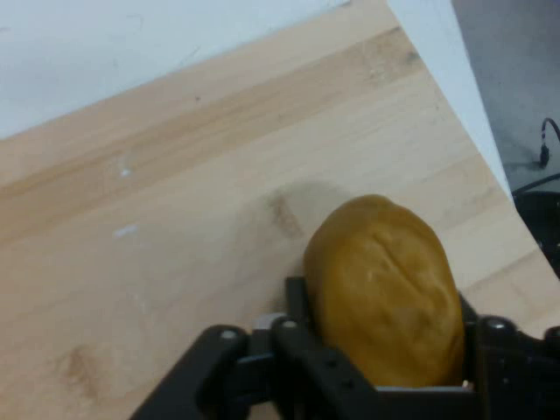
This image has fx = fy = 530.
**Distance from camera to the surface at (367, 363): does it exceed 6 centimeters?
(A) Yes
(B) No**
A

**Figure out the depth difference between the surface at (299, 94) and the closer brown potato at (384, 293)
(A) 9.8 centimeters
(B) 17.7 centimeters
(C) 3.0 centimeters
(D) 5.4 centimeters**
A

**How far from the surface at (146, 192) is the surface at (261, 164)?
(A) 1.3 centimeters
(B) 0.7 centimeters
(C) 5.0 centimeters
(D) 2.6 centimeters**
C

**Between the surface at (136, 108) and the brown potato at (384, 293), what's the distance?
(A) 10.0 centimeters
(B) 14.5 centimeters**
B

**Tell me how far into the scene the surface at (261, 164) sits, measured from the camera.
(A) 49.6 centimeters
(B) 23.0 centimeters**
B

